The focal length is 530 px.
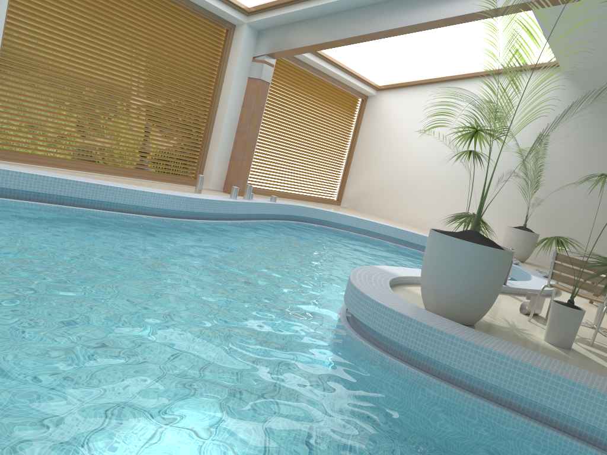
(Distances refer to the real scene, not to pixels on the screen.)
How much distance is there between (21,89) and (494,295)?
6491 mm

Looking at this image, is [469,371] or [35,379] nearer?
[35,379]

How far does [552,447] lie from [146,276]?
3.03 meters

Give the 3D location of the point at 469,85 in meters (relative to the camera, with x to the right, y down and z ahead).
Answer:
(3.94, -3.37, 12.49)

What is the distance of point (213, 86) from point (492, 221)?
273 inches

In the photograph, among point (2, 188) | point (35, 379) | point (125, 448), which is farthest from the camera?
point (2, 188)

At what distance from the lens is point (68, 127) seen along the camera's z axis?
774 cm

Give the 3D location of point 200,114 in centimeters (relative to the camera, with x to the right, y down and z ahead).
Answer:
(-190, -208, 969)

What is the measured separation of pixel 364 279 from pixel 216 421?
2405 mm

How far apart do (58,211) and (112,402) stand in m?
4.20

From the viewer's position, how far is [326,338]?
12.3 feet

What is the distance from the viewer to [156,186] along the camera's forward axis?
8194 mm

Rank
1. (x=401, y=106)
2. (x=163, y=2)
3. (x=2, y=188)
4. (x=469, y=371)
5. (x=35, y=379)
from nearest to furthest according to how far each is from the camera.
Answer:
(x=35, y=379)
(x=469, y=371)
(x=2, y=188)
(x=163, y=2)
(x=401, y=106)

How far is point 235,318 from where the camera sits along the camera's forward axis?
371 centimetres

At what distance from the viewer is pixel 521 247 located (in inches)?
418

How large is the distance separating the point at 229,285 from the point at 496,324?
226cm

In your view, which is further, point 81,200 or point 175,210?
point 175,210

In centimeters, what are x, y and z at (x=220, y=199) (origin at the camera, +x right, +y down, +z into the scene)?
(-123, -41, 785)

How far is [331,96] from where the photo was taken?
13000 mm

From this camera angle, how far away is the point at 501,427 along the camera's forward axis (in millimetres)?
2963

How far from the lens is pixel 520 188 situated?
10.7 metres

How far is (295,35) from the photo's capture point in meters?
9.22

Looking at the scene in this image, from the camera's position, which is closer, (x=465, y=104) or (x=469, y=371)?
(x=469, y=371)
